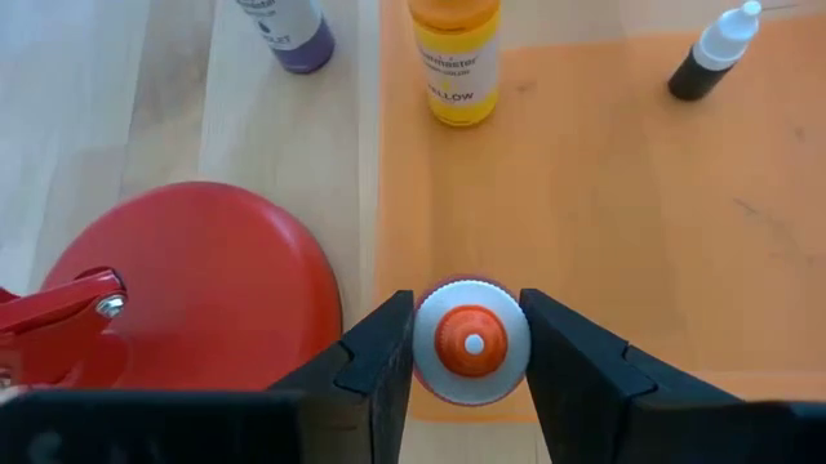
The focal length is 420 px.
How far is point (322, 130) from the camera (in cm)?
22.6
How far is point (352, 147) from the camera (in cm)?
22.0
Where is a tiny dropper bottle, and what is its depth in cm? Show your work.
Position in the image: (718, 50)
Endpoints: (701, 35), (734, 65)
Span in the image = sqrt((734 - 701)**2 + (65 - 35)**2) = 45 px
Physical span ~ 1.8 cm
Depth = focal length * physical span / span in the image = 420 * 1.8 / 45 = 16.8 cm
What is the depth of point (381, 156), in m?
0.216
